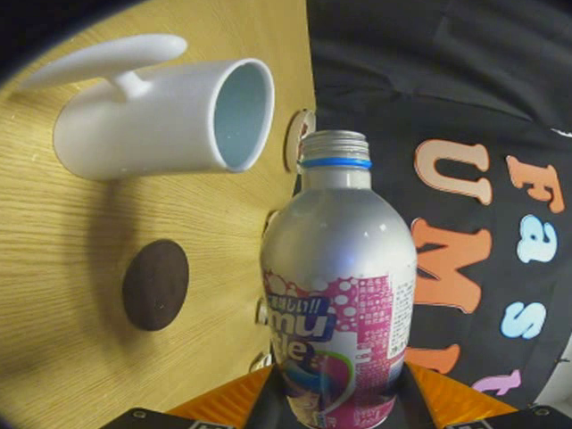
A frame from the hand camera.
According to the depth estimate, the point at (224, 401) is 3.6 inches from the camera.
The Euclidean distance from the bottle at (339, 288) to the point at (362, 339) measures 1.0 inches.
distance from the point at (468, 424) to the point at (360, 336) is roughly 2.2 inches
